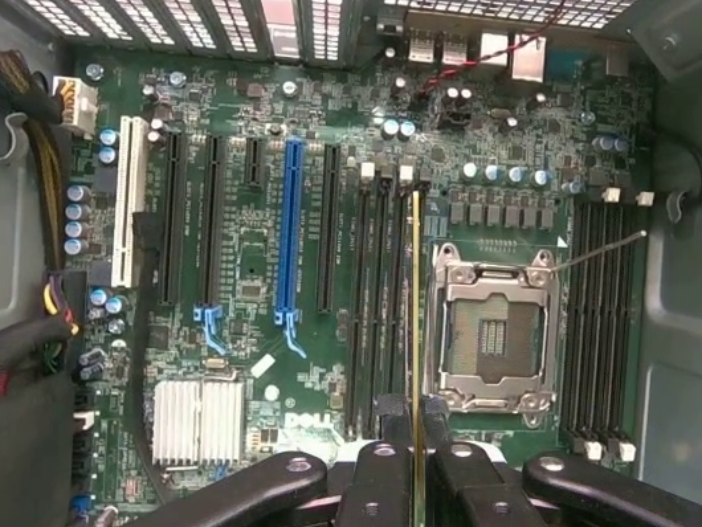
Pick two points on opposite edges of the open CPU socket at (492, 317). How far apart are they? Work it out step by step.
True size: about 8.4 cm
Endpoints: (487, 412), (496, 264)
Size in the image = sqrt((496 - 487)^2 + (412 - 264)^2) = 148 px
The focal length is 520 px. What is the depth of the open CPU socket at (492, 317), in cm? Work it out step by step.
Depth = focal length * true size / size in the image = 520 * 8.4 / 148 = 29.5 cm
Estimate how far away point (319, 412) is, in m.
0.289
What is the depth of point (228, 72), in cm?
28.1
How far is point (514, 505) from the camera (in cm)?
8.7
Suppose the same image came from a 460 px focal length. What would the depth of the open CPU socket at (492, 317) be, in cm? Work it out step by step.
Depth = focal length * true size / size in the image = 460 * 8.4 / 148 = 26.1 cm
